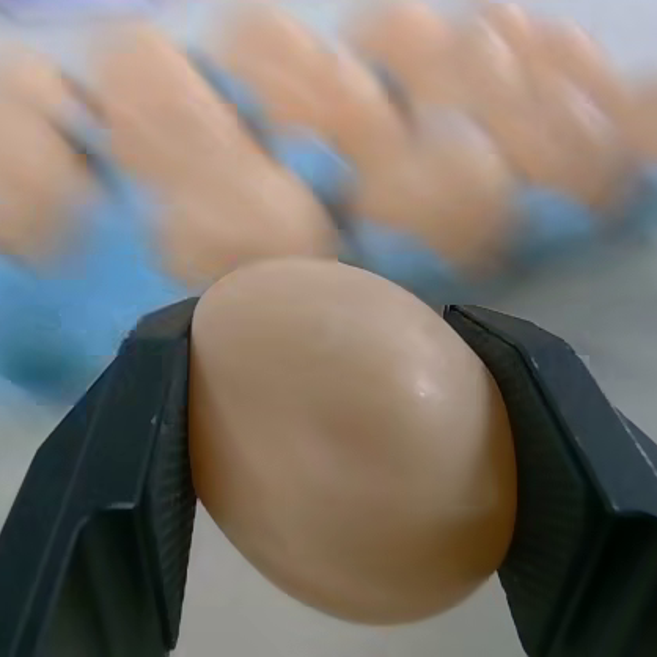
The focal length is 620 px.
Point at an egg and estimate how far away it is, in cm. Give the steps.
Pixel: (349, 437)
Edge pixels: (190, 442), (511, 442)
Size in the image = 511 − 190 = 321 px
True size ≈ 3.8 cm
Depth = focal length × true size / size in the image = 620 × 3.8 / 321 = 7.3 cm
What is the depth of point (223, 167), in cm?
16.4
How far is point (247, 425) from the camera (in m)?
0.072
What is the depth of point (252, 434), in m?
0.071
